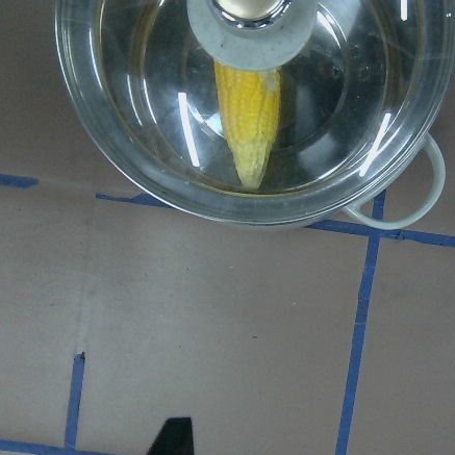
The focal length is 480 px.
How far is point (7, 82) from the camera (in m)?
0.422
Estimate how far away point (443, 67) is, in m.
0.295
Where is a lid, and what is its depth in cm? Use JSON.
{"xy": [362, 87], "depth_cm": 38.3}
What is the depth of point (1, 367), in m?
0.436
